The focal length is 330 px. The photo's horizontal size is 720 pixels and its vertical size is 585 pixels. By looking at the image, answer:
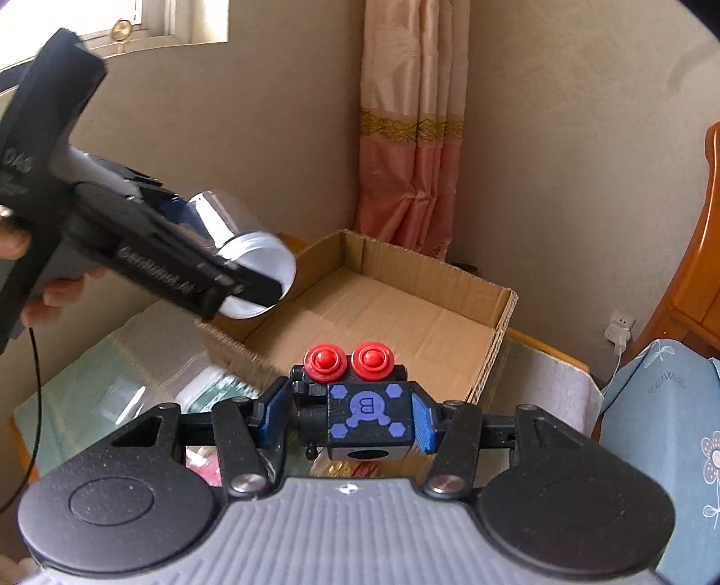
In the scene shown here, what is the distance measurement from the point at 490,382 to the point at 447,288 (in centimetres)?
13.1

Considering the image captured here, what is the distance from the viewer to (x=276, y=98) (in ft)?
1.680

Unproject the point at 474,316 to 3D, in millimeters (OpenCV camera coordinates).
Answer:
(163, 11, 411)

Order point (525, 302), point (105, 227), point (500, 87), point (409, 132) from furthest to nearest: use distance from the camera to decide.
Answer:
point (525, 302) > point (500, 87) > point (409, 132) > point (105, 227)

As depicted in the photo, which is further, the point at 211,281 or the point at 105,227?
the point at 211,281

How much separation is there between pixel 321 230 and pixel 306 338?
49.6cm

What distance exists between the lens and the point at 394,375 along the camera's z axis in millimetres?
132

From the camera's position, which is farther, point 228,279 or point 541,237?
point 541,237

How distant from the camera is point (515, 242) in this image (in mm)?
937

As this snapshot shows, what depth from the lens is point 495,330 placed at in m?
0.399

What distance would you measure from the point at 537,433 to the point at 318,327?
12.58 inches

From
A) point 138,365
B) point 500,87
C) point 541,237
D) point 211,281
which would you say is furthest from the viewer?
point 541,237

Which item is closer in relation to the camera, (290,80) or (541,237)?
(290,80)

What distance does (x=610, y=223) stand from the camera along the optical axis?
2.340ft

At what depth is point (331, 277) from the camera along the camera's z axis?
465mm

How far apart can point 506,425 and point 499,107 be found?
97.3 cm

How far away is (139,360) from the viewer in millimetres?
347

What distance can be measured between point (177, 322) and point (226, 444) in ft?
1.257

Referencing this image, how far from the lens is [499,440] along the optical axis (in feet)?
0.283

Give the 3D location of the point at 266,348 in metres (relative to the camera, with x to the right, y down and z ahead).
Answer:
(-0.090, 0.043, 0.357)

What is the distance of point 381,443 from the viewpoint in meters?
0.110

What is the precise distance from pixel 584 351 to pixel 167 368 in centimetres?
119.5

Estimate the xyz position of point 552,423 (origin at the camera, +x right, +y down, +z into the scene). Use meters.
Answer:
(0.057, 0.032, 0.077)
